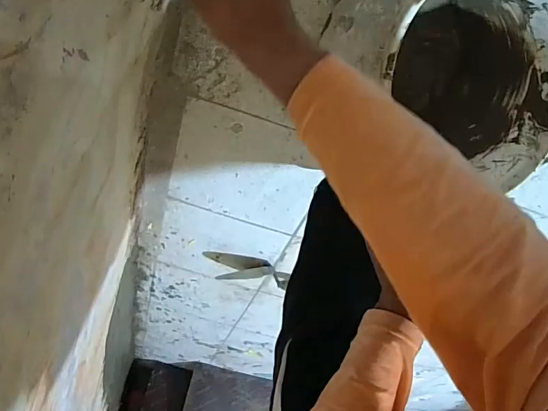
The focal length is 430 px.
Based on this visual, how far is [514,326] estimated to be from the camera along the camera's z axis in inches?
8.19

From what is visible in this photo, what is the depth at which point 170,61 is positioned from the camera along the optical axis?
2.158 feet

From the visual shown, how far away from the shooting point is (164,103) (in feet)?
2.391

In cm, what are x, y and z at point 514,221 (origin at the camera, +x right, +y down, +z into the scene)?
(13.5, 1.3, 21.5)

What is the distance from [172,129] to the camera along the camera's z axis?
77.6 cm

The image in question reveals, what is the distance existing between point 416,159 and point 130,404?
6.554ft

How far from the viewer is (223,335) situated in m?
1.517

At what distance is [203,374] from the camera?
1.842 meters

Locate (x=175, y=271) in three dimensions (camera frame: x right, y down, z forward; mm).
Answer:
(-282, 194, 1217)

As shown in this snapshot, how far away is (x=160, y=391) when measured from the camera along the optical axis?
1.826m

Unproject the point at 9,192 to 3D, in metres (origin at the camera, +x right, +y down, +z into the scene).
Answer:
(-0.180, -0.003, 0.253)

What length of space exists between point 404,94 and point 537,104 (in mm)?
209

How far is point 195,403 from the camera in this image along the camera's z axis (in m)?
1.785

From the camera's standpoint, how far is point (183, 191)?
91.8 centimetres

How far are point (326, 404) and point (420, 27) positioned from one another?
19.03 inches
